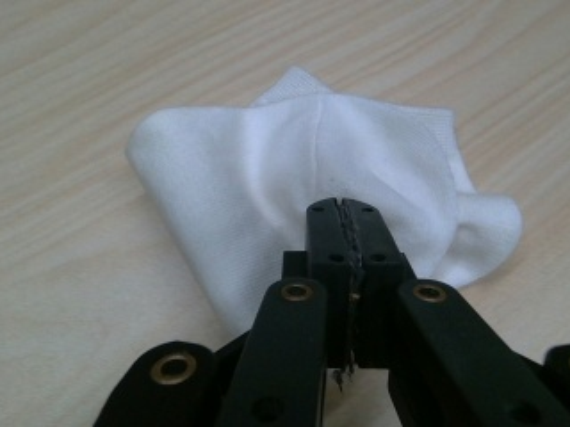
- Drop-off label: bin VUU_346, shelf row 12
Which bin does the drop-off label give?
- The label gives bin VUU_346.
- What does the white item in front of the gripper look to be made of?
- Soft knit fabric
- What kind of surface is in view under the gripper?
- Light wood-grain tabletop
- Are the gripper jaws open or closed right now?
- The gripper is closed, with its fingertips together.
- Compute the depth of the spot at (285, 159) in camera coordinates.
- 9.7 centimetres
